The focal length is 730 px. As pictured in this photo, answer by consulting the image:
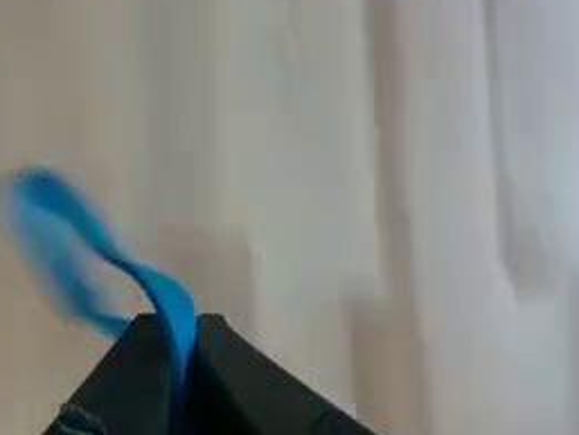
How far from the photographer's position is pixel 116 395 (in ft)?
0.246

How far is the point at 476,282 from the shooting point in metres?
0.258

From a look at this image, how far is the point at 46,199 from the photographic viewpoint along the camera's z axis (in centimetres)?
20.5

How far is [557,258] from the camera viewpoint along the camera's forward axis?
10.65 inches

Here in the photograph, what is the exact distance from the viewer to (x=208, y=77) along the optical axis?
227 mm

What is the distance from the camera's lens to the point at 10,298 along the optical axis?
0.199 metres

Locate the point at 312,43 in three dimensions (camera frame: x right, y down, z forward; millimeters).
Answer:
(6, -55, 241)

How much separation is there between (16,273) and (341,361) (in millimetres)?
104

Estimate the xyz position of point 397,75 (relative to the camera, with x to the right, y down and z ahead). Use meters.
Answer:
(0.033, -0.046, 0.252)

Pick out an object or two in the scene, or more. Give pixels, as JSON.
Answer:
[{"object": "blue rubber band", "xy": [86, 269]}]

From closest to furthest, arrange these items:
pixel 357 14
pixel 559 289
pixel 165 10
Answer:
pixel 165 10, pixel 357 14, pixel 559 289

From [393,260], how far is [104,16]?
118mm

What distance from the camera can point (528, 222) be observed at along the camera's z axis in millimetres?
267

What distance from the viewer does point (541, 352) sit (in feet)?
0.872

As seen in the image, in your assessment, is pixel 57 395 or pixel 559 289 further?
pixel 559 289

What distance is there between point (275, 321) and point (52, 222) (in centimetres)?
7.5

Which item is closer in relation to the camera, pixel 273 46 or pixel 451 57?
pixel 273 46

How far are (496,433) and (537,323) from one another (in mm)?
39
